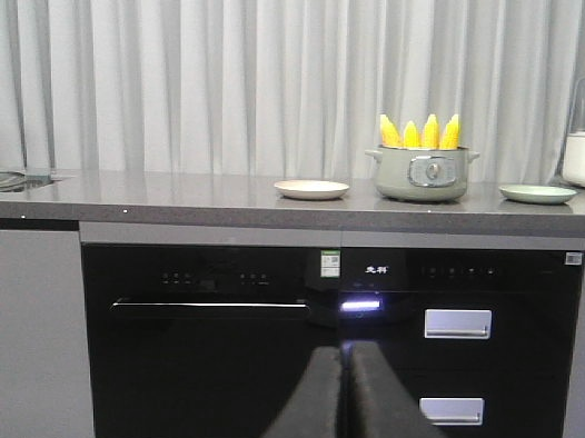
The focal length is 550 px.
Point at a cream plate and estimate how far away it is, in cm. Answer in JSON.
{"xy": [523, 193], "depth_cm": 141.8}
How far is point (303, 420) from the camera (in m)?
0.087
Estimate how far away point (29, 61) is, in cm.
171.7
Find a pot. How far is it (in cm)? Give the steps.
Location: (426, 175)
Edges: (377, 173), (467, 174)
Apparent size = √((467 - 377)² + (174 - 173)²) = 90 px
True size ≈ 22.6 cm
Depth = focal length × true size / apparent size = 550 × 22.6 / 90 = 138.1 cm
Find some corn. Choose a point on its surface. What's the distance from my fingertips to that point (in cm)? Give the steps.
Where the fingertips would meet: at (344, 381), depth ≈ 12.0 cm
Corn: at (389, 132), depth ≈ 143.9 cm
Forward = object depth - fingertip depth = 143.9 - 12.0 = 131.9 cm
Right of the fingertips ≈ 12.2 cm
Down from the fingertips ≈ -32.0 cm
Total distance = √(forward² + right² + down²) = √(131.9² + 12.2² + (-32.0)²) = 136.3 cm
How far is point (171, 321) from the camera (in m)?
1.281
